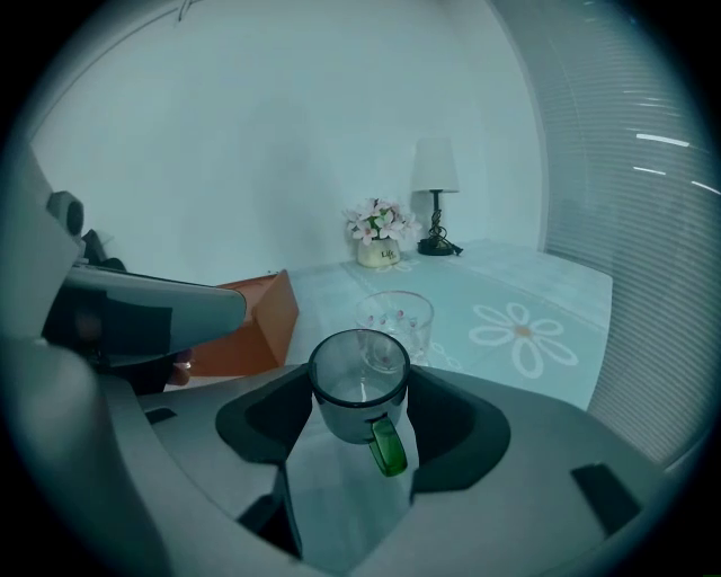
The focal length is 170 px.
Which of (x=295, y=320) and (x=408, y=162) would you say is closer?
(x=295, y=320)

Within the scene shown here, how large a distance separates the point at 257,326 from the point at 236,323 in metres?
0.075

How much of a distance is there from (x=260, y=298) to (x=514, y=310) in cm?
35.7

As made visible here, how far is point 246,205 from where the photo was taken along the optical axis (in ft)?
1.332

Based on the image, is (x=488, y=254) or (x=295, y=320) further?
(x=488, y=254)

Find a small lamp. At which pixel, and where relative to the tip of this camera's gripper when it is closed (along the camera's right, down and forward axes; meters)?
(435,180), offset (0.228, -0.369, 0.334)

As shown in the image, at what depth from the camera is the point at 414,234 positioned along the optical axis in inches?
16.36

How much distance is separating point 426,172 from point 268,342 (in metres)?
0.578

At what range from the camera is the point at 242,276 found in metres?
0.471

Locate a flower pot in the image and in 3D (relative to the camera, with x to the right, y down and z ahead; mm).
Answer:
(381, 243), at (53, -113, 446)

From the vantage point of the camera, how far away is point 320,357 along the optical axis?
0.097 metres

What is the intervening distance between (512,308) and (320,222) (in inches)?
20.16

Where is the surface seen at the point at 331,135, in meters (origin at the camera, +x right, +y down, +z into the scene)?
(-0.088, -0.445, 0.404)

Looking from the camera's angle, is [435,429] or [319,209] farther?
[319,209]

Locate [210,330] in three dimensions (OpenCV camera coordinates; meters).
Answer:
(-0.070, 0.021, 0.063)

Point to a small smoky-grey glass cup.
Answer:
(358, 394)

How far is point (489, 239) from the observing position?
708 mm

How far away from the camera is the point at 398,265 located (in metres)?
0.475

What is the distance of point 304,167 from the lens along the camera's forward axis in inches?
16.50

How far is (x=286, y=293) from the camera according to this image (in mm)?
248
